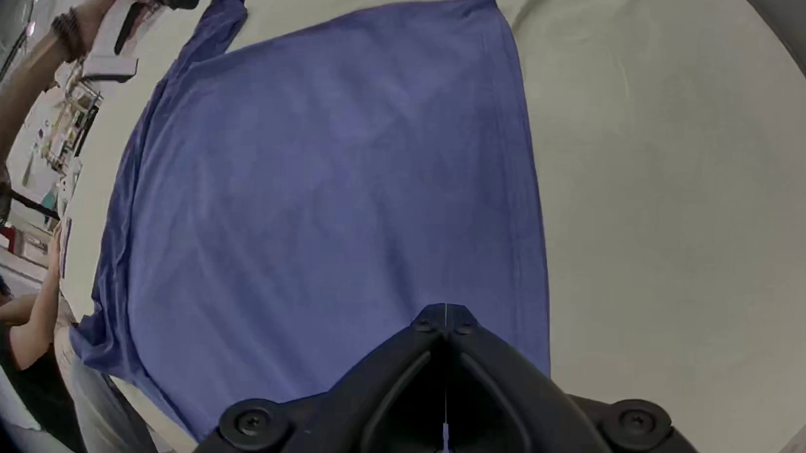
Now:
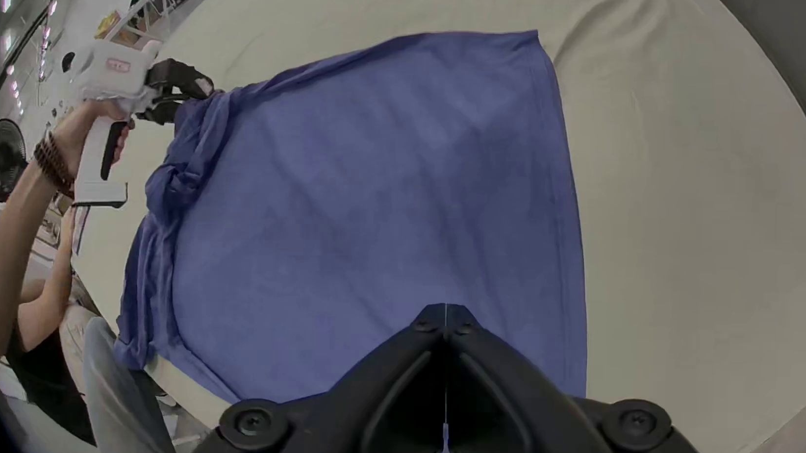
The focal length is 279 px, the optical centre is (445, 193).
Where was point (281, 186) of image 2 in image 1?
[210, 195]
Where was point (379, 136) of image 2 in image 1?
[302, 130]
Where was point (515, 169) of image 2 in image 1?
[455, 160]
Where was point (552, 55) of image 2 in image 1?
[511, 17]
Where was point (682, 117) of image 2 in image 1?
[674, 86]
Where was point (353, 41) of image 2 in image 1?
[292, 27]
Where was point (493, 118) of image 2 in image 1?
[432, 97]
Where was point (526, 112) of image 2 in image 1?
[474, 86]
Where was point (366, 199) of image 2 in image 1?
[284, 206]
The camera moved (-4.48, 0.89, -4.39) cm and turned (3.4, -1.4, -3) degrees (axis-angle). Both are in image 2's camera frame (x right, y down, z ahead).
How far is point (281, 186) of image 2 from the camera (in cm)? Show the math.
Match in image 1: (210, 195)
Lens distortion: too large to triangulate
Depth by eye ≈ 23.8 cm
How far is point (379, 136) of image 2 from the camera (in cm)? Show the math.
Match in image 1: (302, 130)
Lens distortion: too large to triangulate
Depth by eye ≈ 24.7 cm
